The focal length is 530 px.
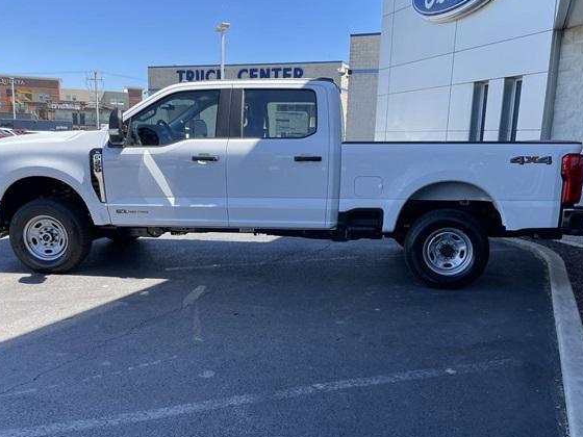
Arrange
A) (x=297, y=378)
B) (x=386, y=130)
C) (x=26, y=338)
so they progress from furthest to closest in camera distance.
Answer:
(x=386, y=130)
(x=26, y=338)
(x=297, y=378)

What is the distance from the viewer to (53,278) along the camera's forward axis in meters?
6.29

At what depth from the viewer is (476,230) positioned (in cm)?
583

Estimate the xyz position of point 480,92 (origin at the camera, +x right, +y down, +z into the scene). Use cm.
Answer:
(403, -269, 1113)

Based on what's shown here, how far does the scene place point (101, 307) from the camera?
5272mm

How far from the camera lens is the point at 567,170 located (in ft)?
17.8

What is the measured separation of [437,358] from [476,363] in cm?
29

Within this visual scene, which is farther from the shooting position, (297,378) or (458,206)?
(458,206)

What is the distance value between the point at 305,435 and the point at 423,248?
11.1 feet

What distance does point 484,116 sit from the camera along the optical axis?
10973 millimetres

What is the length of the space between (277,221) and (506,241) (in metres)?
4.80

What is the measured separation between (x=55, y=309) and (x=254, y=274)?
231cm

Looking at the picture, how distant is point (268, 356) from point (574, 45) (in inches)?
304

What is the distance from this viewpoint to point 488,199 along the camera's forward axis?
5766 millimetres

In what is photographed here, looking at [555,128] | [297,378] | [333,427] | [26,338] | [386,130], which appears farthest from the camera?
[386,130]

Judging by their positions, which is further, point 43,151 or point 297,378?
point 43,151

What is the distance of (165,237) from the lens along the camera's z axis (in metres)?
8.83

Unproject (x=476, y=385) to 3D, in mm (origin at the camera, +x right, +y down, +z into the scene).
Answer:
(1307, 1181, 3664)

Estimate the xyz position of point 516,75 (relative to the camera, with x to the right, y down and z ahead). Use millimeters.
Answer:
(4204, -2670, 9735)

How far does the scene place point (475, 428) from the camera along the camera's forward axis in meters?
3.12

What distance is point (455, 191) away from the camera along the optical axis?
19.3 feet

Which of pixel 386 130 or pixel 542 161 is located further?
pixel 386 130

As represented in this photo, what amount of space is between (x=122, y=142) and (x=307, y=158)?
82.8 inches
